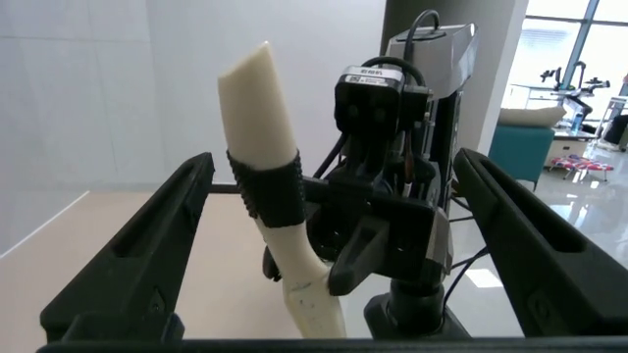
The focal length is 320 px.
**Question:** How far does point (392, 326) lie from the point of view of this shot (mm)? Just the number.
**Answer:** 483

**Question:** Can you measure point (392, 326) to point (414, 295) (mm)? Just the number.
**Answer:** 74

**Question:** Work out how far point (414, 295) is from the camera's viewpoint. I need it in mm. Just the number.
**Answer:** 445

